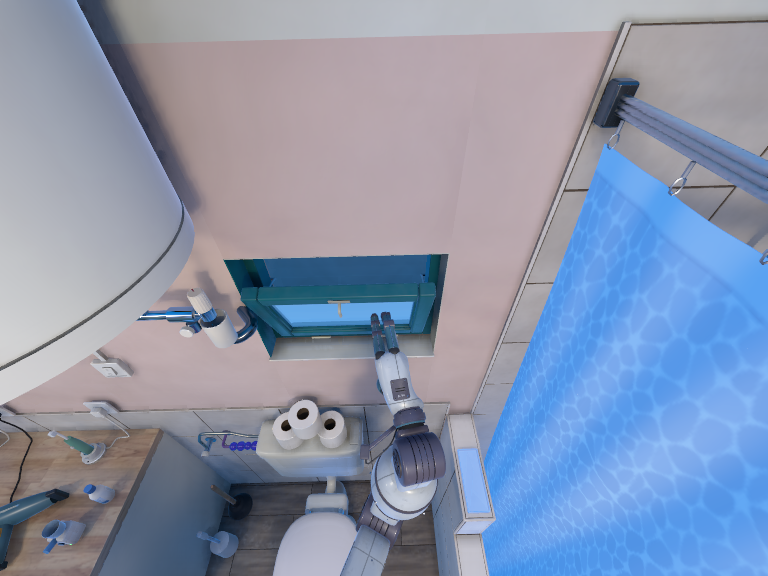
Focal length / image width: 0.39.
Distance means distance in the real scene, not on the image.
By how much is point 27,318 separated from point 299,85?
44.1 centimetres

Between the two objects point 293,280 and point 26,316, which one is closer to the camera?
point 26,316

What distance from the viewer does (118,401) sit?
3.938 ft

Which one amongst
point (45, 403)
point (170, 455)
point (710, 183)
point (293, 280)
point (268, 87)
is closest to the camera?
point (268, 87)

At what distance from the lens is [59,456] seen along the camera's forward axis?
50.31 inches

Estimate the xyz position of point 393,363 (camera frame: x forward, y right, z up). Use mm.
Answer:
(638, 19, -151)

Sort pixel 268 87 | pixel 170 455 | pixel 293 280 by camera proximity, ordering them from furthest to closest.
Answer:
pixel 293 280, pixel 170 455, pixel 268 87

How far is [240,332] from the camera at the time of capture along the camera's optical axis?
788 mm

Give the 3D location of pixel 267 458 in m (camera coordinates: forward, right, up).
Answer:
(1.221, -0.447, -0.654)

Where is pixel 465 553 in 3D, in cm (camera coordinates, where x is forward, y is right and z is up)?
(118.7, 30.4, -99.0)

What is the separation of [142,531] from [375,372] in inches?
44.73

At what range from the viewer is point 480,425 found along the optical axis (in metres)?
1.399

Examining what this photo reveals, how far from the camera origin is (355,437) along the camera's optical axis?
1.231 meters

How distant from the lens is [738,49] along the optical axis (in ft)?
1.523

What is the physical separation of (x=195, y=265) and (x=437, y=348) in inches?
27.56

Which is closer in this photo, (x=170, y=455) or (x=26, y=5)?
(x=26, y=5)

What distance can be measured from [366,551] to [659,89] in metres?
1.095

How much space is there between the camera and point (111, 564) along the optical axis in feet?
3.608

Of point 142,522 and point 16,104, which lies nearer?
point 16,104

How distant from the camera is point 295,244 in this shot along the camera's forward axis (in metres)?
0.705

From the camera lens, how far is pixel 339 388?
1.161 meters

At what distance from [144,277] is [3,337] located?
117 mm

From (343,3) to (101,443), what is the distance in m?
1.726
